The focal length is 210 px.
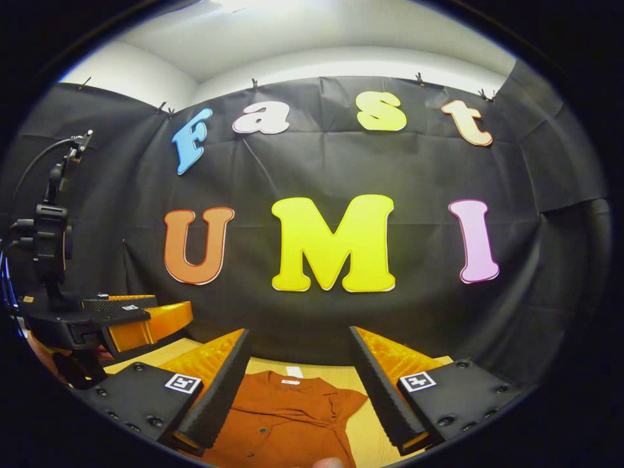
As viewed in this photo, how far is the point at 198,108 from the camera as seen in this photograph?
0.80 meters

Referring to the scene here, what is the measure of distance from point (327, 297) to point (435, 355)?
1.701 feet

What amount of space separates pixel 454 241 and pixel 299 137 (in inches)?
27.17

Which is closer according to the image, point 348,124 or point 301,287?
point 301,287

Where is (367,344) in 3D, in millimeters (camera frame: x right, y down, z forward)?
(36, 79, 112)

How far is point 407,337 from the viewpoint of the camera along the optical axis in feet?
1.84

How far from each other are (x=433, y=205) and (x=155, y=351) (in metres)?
1.22

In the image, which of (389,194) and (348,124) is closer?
(389,194)

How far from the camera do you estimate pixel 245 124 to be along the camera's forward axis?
2.496 ft

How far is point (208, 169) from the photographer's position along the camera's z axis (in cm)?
72.6

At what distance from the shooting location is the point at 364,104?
2.373 ft

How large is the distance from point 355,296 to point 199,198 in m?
0.68

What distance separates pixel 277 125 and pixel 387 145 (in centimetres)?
44.8

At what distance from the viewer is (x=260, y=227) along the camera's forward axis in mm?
658

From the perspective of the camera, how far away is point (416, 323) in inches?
21.84

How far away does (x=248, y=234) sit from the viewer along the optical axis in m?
0.66

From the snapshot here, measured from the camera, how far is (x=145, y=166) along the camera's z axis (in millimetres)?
736

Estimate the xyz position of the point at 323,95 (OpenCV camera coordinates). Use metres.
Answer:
(0.062, -0.707, 0.746)

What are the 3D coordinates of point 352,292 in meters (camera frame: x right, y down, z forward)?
(0.122, 0.196, 0.586)

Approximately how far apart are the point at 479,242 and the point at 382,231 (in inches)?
14.57

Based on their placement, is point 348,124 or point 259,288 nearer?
point 259,288
